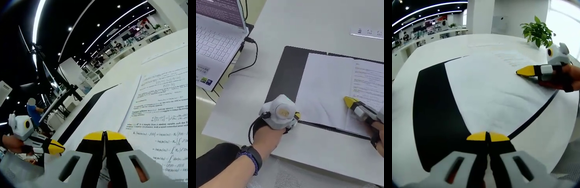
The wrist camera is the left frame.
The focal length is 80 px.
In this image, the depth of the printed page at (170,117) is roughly 65 millimetres.
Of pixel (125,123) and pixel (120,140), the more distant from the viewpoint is pixel (125,123).
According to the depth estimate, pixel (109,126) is 150 millimetres from the camera.
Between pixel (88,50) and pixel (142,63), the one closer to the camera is pixel (142,63).
